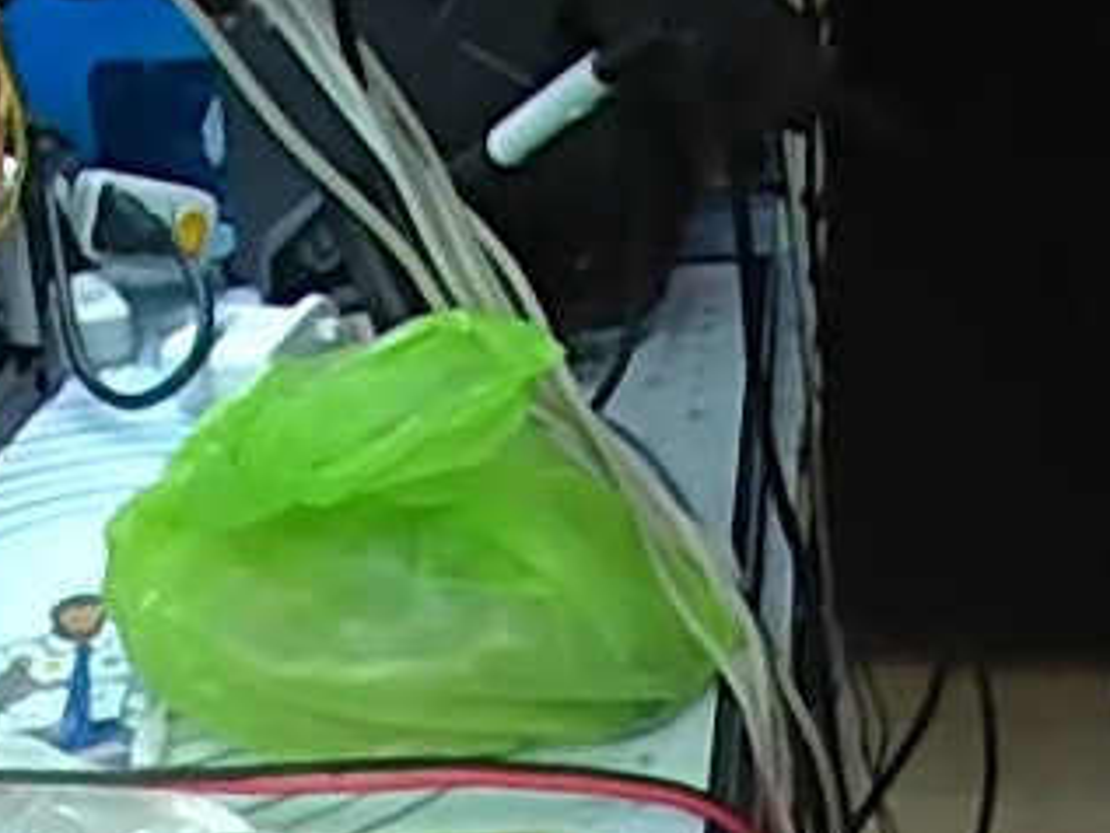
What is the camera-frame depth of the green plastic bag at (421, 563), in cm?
51.3
